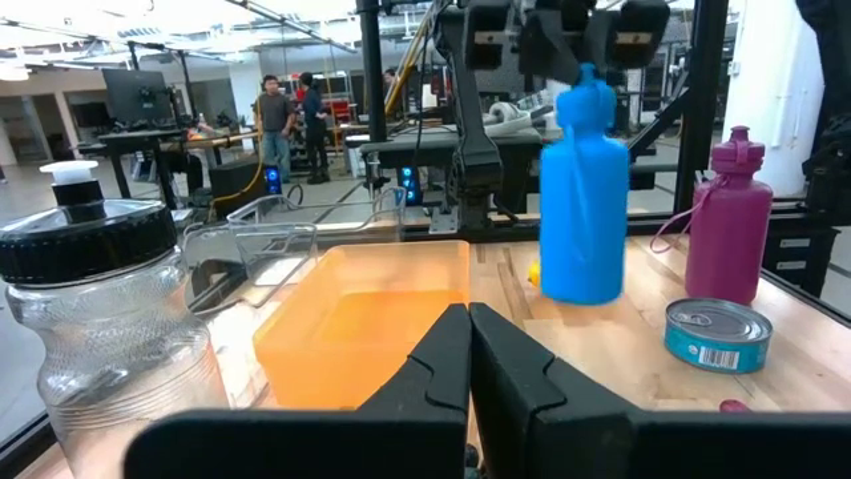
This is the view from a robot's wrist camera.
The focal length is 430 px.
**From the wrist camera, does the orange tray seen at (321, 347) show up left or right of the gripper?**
Left

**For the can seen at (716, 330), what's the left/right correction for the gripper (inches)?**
Right by 9.8 inches

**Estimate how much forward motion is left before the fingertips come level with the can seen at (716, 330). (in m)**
0.241 meters

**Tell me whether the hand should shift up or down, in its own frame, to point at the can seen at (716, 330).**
Down

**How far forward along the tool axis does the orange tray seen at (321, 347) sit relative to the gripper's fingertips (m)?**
0.202 meters

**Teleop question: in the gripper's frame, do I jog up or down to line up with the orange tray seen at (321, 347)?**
Down

